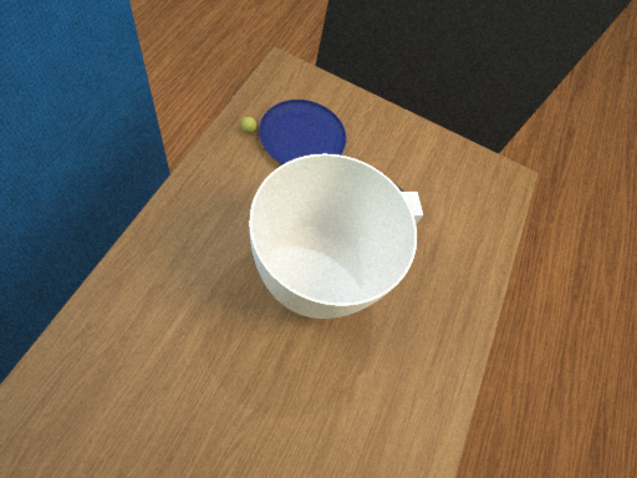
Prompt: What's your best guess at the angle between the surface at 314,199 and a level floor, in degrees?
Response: 76°

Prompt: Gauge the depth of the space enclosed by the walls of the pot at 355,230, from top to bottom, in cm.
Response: 15.0 cm

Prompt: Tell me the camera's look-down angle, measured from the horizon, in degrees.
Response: 62°

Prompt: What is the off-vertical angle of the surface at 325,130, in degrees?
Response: 89°

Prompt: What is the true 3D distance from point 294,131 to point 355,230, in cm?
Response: 23.0 cm

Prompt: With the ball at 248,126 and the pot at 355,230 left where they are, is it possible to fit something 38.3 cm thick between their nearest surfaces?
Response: no

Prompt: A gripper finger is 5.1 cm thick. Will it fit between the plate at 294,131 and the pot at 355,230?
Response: yes

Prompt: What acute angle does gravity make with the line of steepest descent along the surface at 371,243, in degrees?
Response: 16°

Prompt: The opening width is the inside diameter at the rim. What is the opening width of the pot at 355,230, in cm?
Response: 20.5 cm

